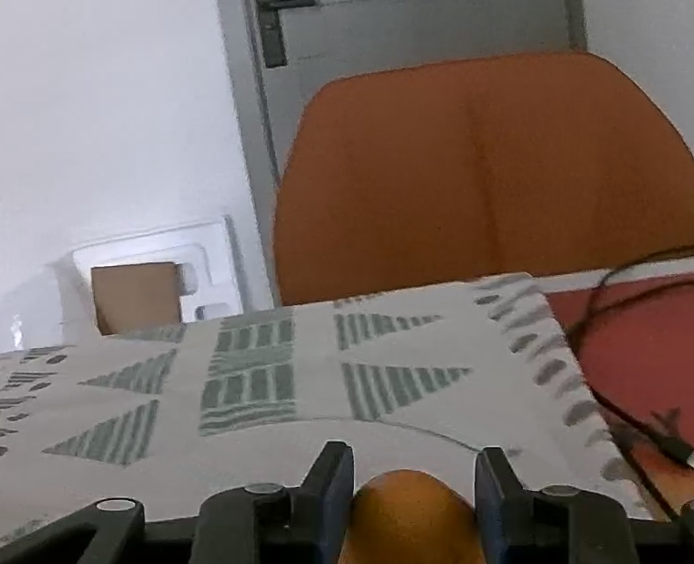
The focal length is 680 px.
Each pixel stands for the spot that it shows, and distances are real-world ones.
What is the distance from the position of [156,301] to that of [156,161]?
365 mm

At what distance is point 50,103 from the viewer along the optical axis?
5.451ft

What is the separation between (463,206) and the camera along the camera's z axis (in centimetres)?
76.8

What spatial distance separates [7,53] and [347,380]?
1.660 meters

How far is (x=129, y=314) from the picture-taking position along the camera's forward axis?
1776mm

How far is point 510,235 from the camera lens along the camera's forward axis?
30.35 inches

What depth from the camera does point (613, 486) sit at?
0.249 metres

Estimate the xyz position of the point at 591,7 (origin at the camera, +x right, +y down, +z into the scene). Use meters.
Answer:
(0.591, -0.688, 1.524)

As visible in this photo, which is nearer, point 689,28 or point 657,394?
point 657,394

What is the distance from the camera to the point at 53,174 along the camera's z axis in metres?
1.723

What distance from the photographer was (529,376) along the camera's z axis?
14.04 inches

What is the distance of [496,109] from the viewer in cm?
76.8

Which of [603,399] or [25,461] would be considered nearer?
[603,399]

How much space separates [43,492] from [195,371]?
14.2 centimetres

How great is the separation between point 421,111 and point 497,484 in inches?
27.56

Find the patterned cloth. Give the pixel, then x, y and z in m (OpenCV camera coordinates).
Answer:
[252, 373], at (-0.061, 0.058, 0.434)

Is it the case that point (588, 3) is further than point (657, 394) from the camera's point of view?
Yes

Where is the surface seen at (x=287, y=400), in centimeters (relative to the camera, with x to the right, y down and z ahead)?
(-3.5, 6.9, 39.3)

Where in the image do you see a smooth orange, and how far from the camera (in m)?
[418,550], 0.111 m
